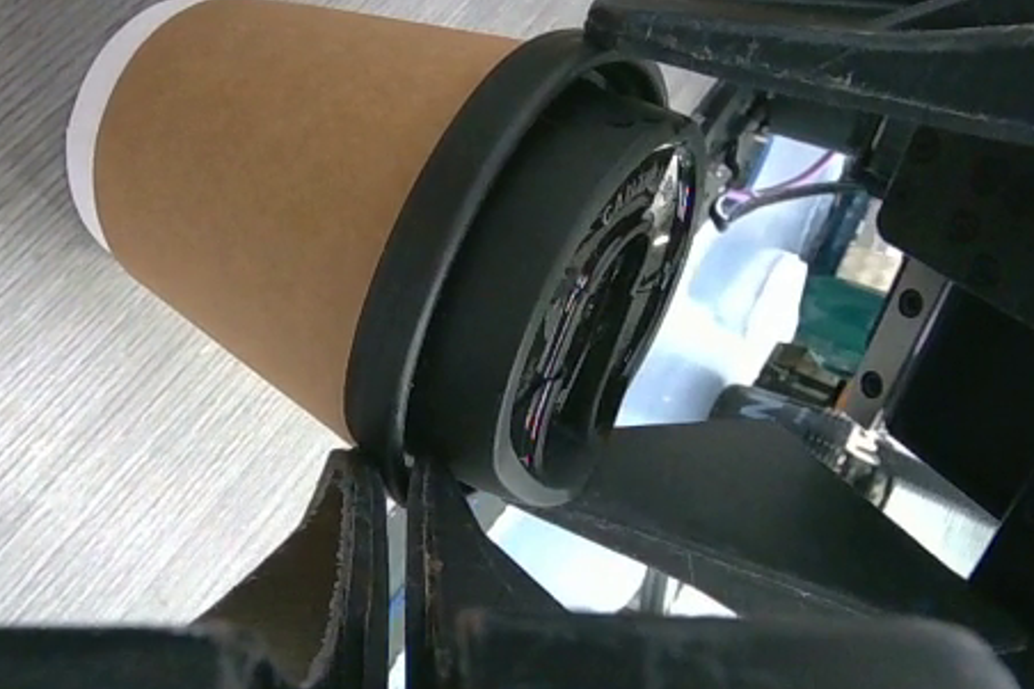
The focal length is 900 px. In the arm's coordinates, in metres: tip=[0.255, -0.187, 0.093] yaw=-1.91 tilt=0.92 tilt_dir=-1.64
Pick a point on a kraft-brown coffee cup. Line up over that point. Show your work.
Kraft-brown coffee cup: at (275, 188)
Going straight down, the gripper lands at: (68, 285)
Gap right in the picture ≈ 0.004 m
Gap up in the picture ≈ 0.042 m
Picture right, in the arm's axes = (cos(yaw), sin(yaw)) = (cos(-1.91), sin(-1.91)) = (-0.333, -0.943)
Picture up, in the arm's axes = (-sin(yaw), cos(yaw)) = (0.943, -0.333)
Move = gap right × picture right + gap up × picture up = 0.004 × (-0.333, -0.943) + 0.042 × (0.943, -0.333) = (0.038, -0.018) m
New position = tip + move = (0.255, -0.187) + (0.038, -0.018) = (0.293, -0.205) m
Length of the move = √(0.038² + (-0.018)²) = 0.042 m
Lined up already (within 0.02 m)? 0.042 ≥ 0.02, so no
